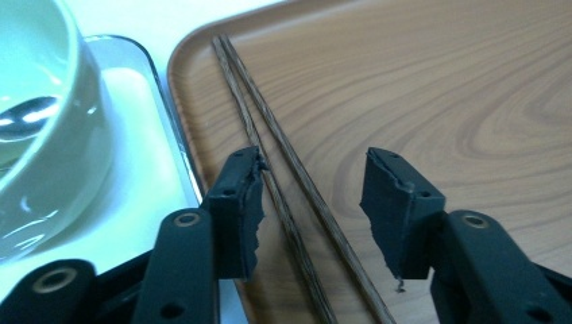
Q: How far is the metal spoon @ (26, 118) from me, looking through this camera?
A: 13.7 centimetres
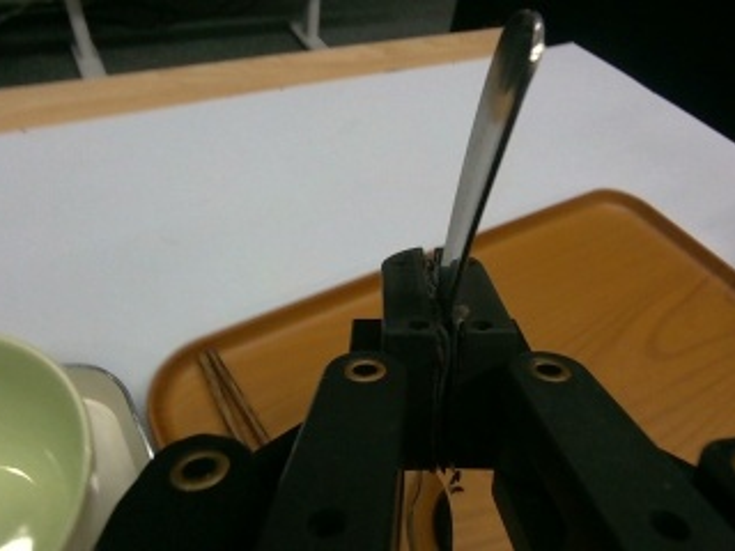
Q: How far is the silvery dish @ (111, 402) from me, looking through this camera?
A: 23.0 centimetres
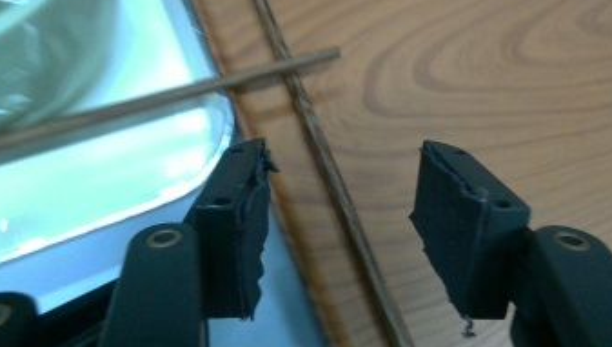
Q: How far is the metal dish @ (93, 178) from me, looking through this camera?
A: 14.6 centimetres
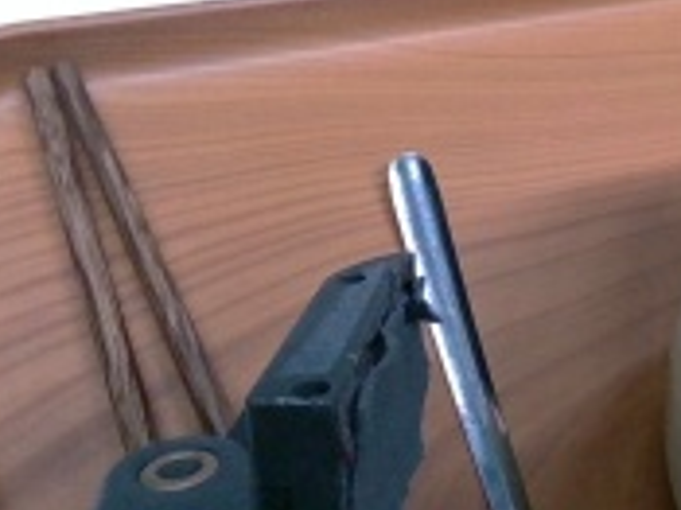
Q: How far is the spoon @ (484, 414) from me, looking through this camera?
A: 15.9 centimetres
